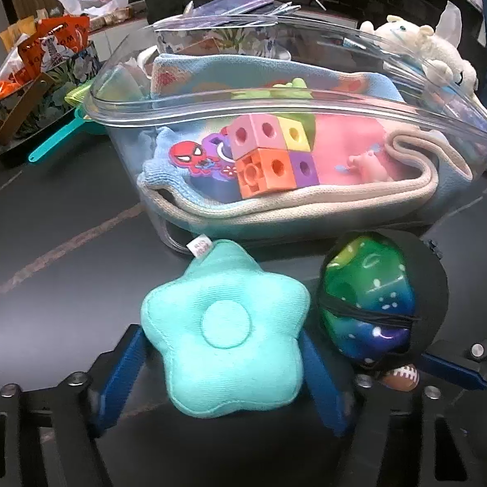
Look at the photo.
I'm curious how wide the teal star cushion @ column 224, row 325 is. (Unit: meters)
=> 0.064 m
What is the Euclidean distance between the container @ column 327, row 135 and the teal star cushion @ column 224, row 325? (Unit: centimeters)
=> 16.7 cm
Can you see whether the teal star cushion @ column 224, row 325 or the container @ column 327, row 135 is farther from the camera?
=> the container
